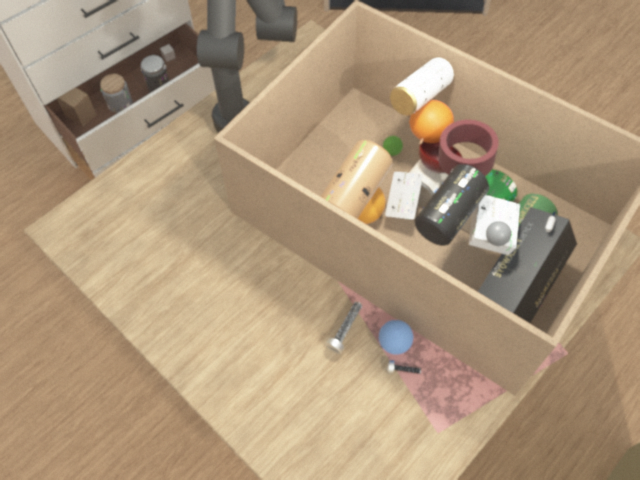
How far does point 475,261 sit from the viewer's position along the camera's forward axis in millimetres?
1186

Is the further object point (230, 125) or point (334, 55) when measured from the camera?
point (334, 55)

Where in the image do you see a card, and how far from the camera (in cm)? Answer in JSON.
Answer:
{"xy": [404, 195], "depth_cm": 118.8}

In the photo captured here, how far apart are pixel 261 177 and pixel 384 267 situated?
243mm

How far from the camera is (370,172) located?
109.5 centimetres

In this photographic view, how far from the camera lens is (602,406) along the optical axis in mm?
1831

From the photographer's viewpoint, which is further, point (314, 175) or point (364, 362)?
point (314, 175)

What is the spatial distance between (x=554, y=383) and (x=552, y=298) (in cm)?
82.1

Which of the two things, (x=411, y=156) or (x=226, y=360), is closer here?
(x=226, y=360)

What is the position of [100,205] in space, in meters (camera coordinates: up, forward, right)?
(0.066, 1.258, -0.419)

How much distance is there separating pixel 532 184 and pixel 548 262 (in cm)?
27.3

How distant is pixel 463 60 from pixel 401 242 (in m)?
0.338

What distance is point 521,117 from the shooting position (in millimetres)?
1163

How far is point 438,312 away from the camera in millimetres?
1015

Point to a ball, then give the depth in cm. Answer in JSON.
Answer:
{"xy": [393, 145], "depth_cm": 127.5}

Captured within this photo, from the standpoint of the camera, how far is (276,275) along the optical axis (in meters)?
1.179

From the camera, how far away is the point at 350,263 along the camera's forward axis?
1084mm

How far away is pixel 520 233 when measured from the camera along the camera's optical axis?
1.071m

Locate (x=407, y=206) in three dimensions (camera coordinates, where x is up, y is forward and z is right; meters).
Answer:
(0.060, 1.180, 0.157)
